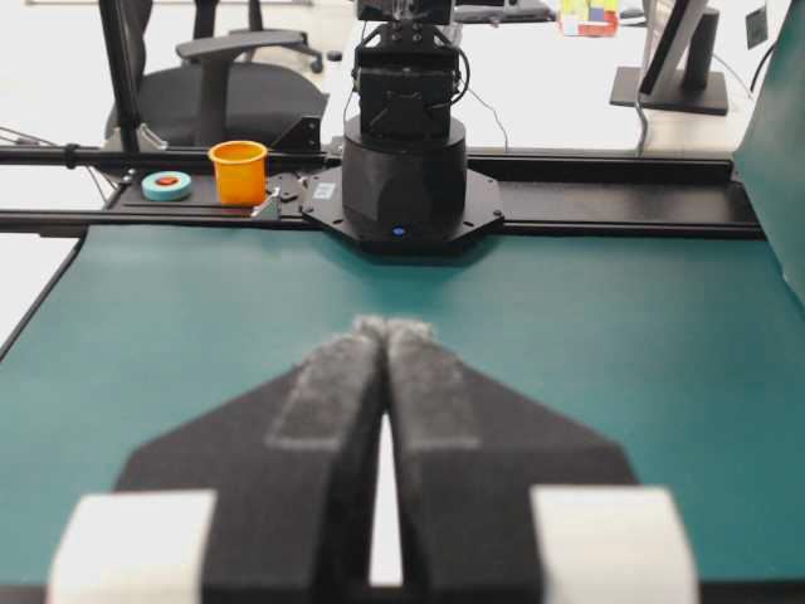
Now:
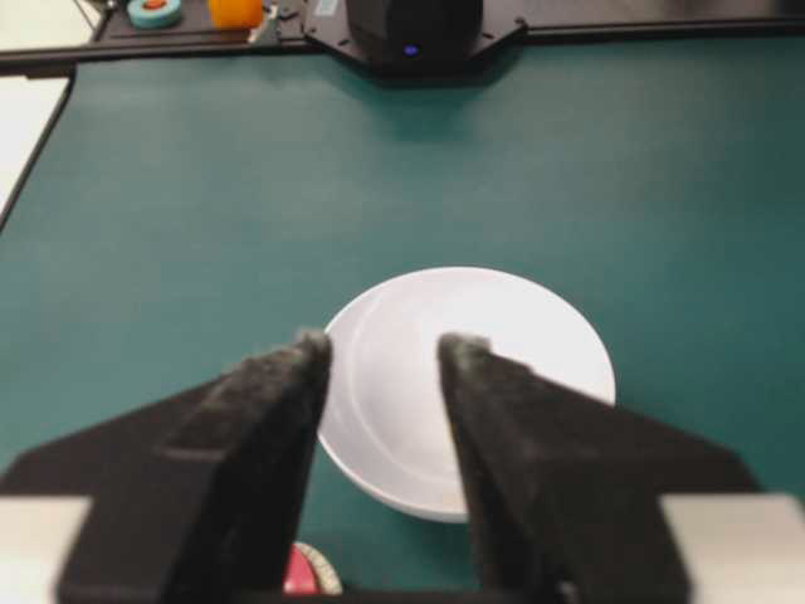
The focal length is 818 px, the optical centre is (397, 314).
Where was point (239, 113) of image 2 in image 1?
[236, 276]
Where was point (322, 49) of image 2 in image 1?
[318, 226]
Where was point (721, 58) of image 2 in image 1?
[678, 257]
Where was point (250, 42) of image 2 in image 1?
[252, 216]
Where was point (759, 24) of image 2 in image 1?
[711, 231]
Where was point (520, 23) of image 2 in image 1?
[497, 215]
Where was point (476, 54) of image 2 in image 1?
[456, 238]
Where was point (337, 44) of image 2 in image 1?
[332, 223]
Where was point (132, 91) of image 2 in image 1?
[138, 251]
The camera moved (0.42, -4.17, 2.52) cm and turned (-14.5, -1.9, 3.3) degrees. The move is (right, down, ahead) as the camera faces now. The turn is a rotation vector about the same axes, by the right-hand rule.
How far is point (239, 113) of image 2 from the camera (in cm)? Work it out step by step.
In image 1: (236, 276)
Lens distortion: small
Without the rotation = (236, 276) rotated by (14.5, 1.9, -3.3) degrees = (250, 72)
Shift in y = 72 - 113 = -41 px
Pixels from centre = 72 - 314 = -242 px
Depth = (focal length · move down - pixels from centre · move ahead) / shift = (818 · (-4.17) - (-242) · 2.52) / (-41) = (-3411.06 - (-609.84)) / (-41) = -2801.22 / (-41) = 68.3 cm
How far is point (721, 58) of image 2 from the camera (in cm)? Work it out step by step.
In image 1: (678, 257)
Lens distortion: small
Without the rotation = (678, 257) rotated by (14.5, 1.9, -3.3) degrees = (715, 20)
Shift in y = 20 - 58 = -38 px
Pixels from centre = 20 - 314 = -294 px
Depth = (focal length · move down - pixels from centre · move ahead) / shift = (818 · (-4.17) - (-294) · 2.52) / (-38) = (-3411.06 - (-740.88)) / (-38) = -2670.18 / (-38) = 70.3 cm
